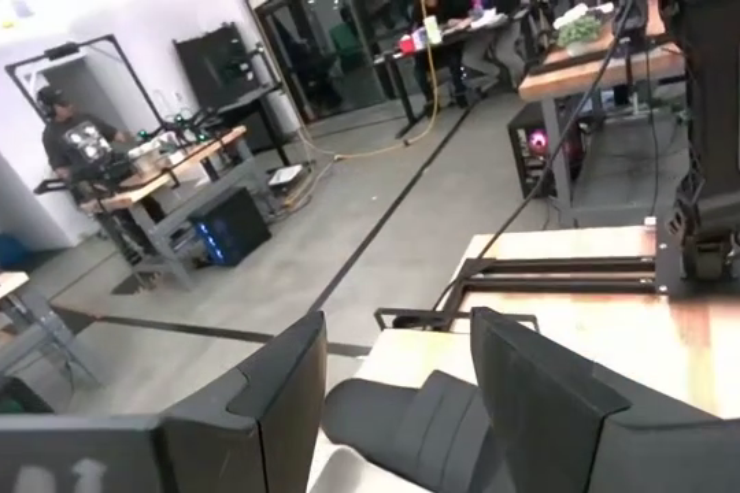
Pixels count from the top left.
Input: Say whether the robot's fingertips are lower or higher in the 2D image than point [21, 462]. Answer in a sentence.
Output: The robot's fingertips are higher in the 2D image.
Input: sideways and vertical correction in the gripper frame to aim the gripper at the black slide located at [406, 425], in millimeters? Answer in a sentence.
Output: To center the black slide located at [406, 425] on the tool axis, the gripper moves 33 millimeters to the right and 215 millimeters down.
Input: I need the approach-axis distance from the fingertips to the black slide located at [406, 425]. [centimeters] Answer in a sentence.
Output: Only counting the approach direction, the black slide located at [406, 425] is forward of the fingertip plane by 21.0 centimeters.
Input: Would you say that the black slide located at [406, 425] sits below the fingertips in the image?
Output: Yes.
